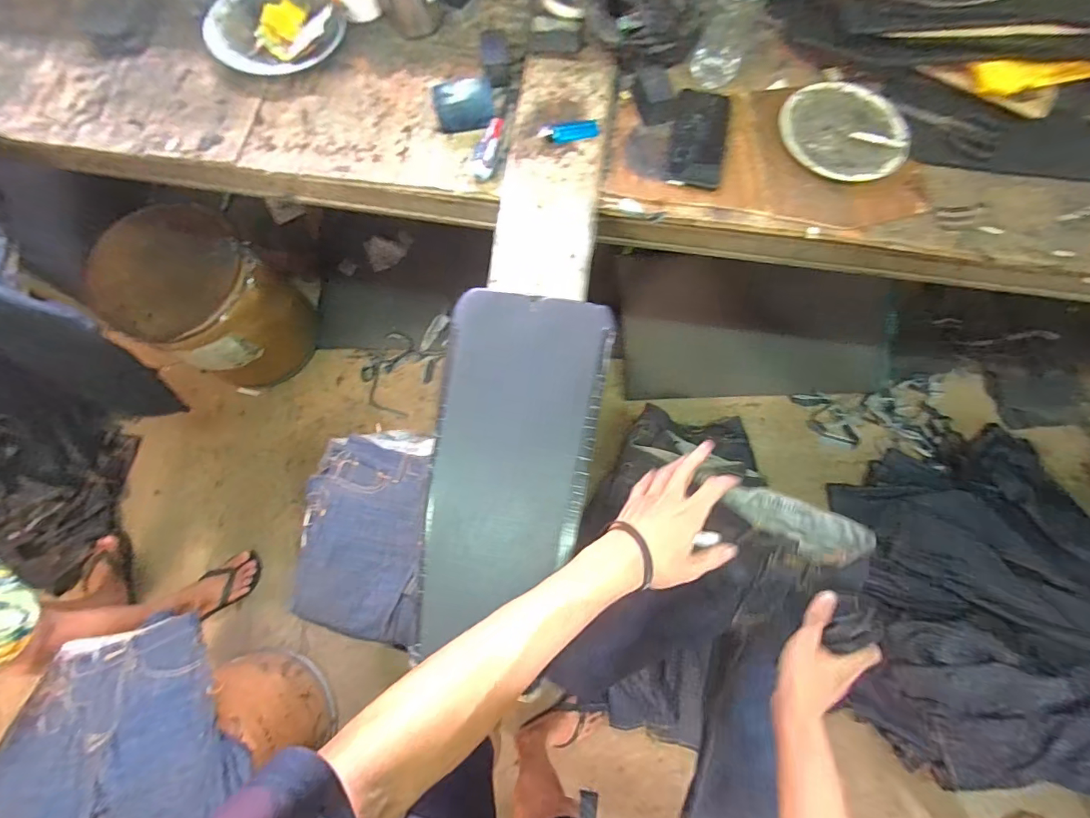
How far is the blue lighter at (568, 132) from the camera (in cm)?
64.6
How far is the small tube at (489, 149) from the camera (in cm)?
64.3
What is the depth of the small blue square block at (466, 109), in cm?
65.0
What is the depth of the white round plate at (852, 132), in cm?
66.3
